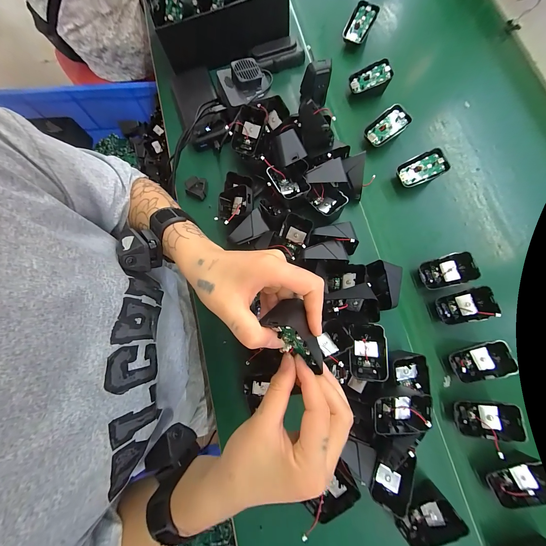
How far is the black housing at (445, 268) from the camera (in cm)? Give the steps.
Opposite edges: (420, 280), (475, 264)
Physical size ~ 8.6 cm
Apparent size = sqrt((475 - 420)**2 + (280 - 264)**2) = 57 px
Focal length ~ 240 px
Distance = focal length * physical size / apparent size = 240 * 8.6 / 57 = 36.2 cm
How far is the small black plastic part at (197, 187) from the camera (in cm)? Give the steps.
Opposite edges: (196, 176), (196, 199)
Physical size ~ 4.0 cm
Apparent size = 199 - 176 = 23 px
Distance = focal length * physical size / apparent size = 240 * 4.0 / 23 = 41.7 cm
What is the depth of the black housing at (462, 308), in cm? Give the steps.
Opposite edges: (434, 312), (495, 300)
Physical size ~ 8.9 cm
Apparent size = sqrt((495 - 434)**2 + (312 - 300)**2) = 62 px
Distance = focal length * physical size / apparent size = 240 * 8.9 / 62 = 34.5 cm
